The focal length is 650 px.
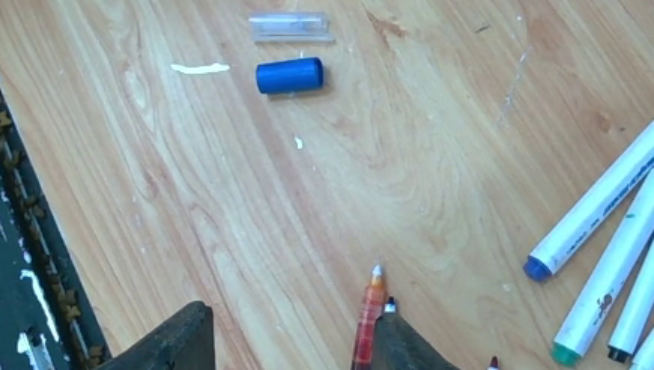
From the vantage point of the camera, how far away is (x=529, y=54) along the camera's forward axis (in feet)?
1.010

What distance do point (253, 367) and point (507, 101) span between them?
173 mm

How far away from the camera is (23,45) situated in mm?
381

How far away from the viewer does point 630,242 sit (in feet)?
0.879

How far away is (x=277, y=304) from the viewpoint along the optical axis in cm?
30.7

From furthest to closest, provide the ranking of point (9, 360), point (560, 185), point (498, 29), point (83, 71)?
1. point (83, 71)
2. point (9, 360)
3. point (498, 29)
4. point (560, 185)

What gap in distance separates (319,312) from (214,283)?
5.6 cm

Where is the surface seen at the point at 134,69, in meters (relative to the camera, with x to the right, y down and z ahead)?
(-0.105, -0.062, 0.358)

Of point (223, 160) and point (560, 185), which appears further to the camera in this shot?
point (223, 160)

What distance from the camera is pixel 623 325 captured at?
26.2cm

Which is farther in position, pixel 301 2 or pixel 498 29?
pixel 301 2

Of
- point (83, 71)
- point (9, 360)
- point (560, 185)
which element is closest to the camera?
point (560, 185)

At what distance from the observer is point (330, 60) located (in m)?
0.331

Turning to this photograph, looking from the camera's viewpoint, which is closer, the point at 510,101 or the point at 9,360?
the point at 510,101

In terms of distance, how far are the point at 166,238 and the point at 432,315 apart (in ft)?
0.459

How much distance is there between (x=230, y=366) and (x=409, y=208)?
115mm

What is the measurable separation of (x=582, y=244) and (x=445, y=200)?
0.062 m

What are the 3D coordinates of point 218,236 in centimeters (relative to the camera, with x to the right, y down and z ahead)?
(-5.4, 2.6, 32.3)

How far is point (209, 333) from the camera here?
0.139m

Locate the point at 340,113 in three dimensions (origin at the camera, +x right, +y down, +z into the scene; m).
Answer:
(0.007, -0.035, 0.323)

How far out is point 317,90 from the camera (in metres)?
0.329

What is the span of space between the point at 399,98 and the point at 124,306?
174 mm

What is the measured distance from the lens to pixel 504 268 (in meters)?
0.287
